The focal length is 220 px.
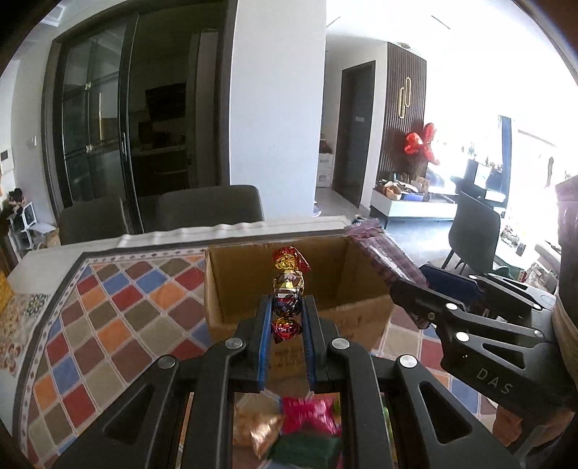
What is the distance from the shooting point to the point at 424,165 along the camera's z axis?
2262 millimetres

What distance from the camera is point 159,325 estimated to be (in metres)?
0.342

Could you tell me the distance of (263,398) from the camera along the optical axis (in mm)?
254

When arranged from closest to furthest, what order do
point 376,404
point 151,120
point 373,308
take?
point 376,404 < point 373,308 < point 151,120

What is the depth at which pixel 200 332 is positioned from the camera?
1.128 feet

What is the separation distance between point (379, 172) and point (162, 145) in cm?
307.3

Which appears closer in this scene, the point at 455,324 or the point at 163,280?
the point at 455,324

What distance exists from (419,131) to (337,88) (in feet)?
4.994

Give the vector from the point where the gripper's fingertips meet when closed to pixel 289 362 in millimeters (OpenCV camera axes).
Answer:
(4, 112, 121)

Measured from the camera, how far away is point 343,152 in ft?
10.848

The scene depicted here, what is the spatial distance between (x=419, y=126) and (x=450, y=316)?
2989 millimetres

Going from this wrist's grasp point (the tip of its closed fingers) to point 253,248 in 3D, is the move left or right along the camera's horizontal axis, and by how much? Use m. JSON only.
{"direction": "left", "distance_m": 0.047}

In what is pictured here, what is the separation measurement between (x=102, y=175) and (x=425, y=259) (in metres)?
3.935

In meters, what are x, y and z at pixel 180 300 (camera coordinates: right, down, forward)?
(-0.213, 0.112, 0.405)

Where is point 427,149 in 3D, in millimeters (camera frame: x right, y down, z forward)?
(1675, -1136, 2059)

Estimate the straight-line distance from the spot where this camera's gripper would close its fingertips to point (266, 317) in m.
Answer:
0.029

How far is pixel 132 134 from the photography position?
98.30 inches

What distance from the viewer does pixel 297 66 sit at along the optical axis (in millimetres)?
1047

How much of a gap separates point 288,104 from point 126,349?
4.652 feet

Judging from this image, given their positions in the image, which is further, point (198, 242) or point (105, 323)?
point (198, 242)

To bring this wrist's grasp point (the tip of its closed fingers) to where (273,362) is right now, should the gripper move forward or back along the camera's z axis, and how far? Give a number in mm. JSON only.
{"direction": "forward", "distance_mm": 110}

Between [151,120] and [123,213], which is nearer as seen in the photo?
[123,213]

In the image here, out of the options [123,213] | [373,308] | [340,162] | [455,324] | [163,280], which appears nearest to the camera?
[455,324]

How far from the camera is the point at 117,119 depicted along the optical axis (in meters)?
0.985

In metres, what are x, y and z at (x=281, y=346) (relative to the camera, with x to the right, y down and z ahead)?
(-0.005, 0.109, 0.224)

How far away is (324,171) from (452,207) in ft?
6.976

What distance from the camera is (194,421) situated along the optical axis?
4.2 cm
